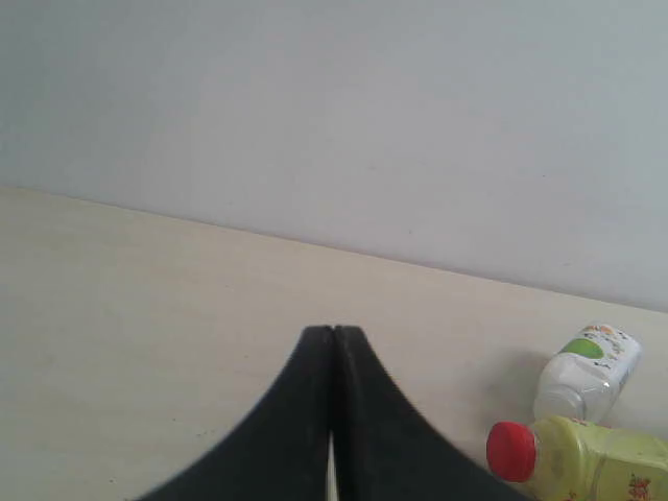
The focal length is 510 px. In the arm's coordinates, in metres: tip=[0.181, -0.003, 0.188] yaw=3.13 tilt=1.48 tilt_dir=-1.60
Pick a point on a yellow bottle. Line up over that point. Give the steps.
Yellow bottle: pixel (585, 458)
Where the gripper would land: below the picture
Gap right in the picture: about 0.213 m
Gap up in the picture: about 0.153 m
Picture right, in the arm's axes = (cos(yaw), sin(yaw)) = (cos(3.13), sin(3.13)) = (-1.000, 0.012)
Picture up, in the arm's axes = (-sin(yaw), cos(yaw)) = (-0.012, -1.000)
Move = gap right * picture right + gap up * picture up = 0.213 * (-1.000, 0.012) + 0.153 * (-0.012, -1.000) = (-0.215, -0.150) m
Target = tip + move = (0.181, -0.003) + (-0.215, -0.150) = (-0.034, -0.153) m
Length of the move = sqrt((-0.215)^2 + (-0.150)^2) = 0.262 m
Lined up before moving (within 0.02 m)? 0.262 >= 0.02, so no
